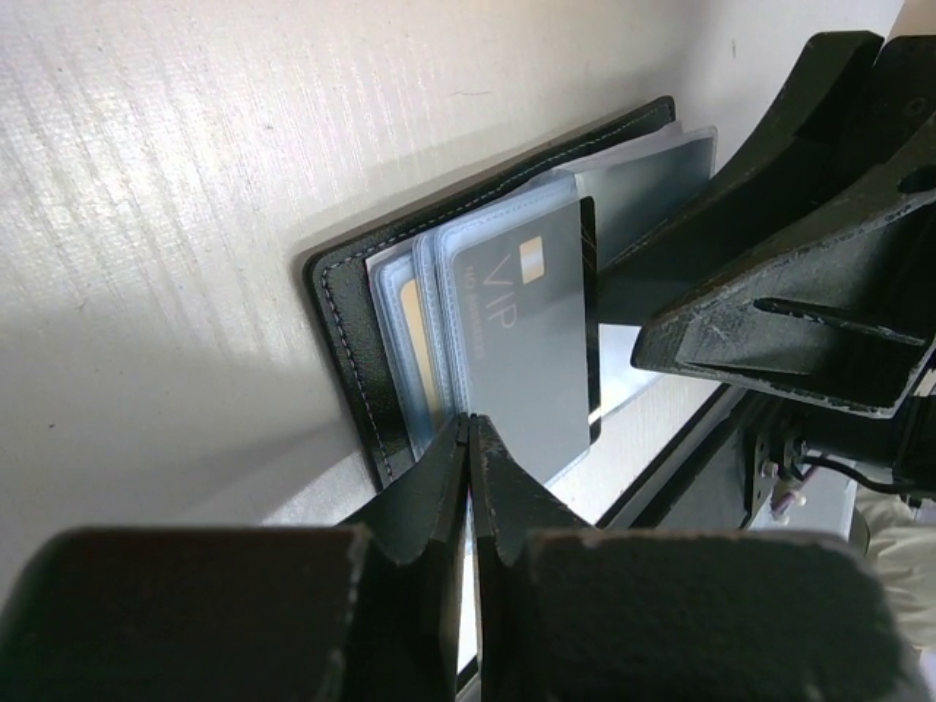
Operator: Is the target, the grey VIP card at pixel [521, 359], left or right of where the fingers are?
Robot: right
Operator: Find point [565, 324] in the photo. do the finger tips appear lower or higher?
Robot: lower
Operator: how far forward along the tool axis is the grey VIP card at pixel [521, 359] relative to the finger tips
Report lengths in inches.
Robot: 0.6
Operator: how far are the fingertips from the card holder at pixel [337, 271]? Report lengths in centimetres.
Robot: 5.4
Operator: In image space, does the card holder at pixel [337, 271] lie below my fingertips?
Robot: no
